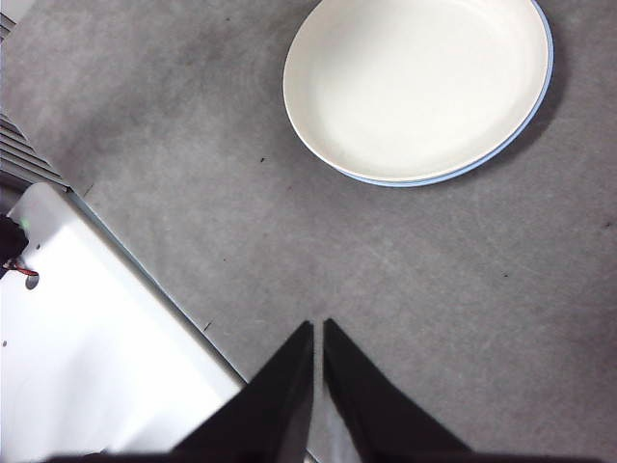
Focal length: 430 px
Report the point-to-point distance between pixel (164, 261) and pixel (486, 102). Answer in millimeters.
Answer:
About 311 mm
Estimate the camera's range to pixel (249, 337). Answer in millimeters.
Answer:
About 358 mm
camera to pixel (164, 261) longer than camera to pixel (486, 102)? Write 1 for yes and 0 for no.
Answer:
1
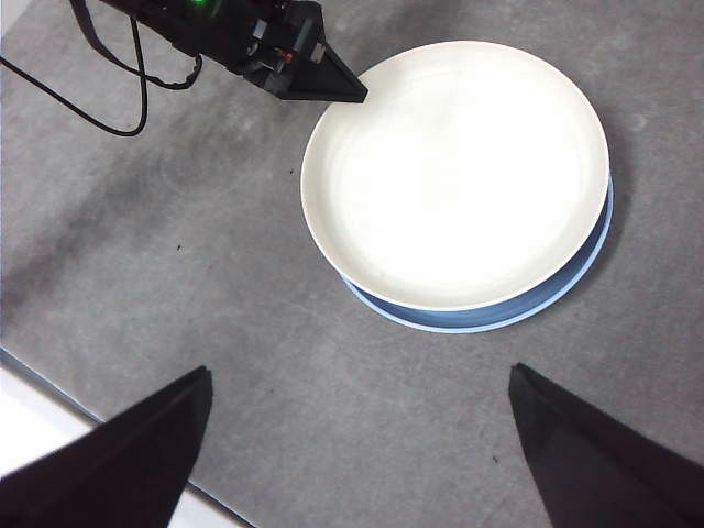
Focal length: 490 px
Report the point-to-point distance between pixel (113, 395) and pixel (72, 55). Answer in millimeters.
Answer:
About 459 mm
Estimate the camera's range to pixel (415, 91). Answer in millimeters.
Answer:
About 389 mm
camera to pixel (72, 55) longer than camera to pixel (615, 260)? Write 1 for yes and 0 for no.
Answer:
1
